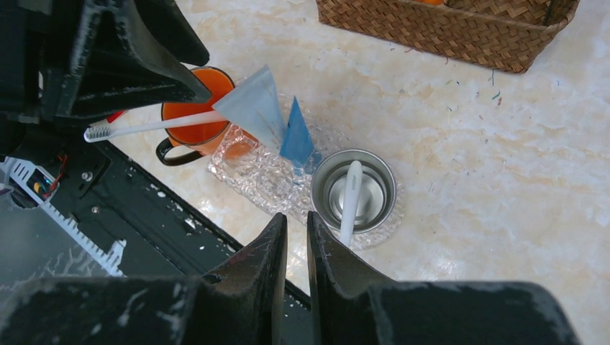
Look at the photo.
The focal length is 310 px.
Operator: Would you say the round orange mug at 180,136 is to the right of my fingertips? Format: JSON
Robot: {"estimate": false}
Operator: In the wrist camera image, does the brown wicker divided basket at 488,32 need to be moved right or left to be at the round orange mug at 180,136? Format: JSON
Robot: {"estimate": "left"}
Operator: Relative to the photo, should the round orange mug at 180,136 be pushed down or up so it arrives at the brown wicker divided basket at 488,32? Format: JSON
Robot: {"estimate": "up"}
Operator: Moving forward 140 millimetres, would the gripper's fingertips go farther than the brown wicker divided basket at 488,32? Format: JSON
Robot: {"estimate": false}
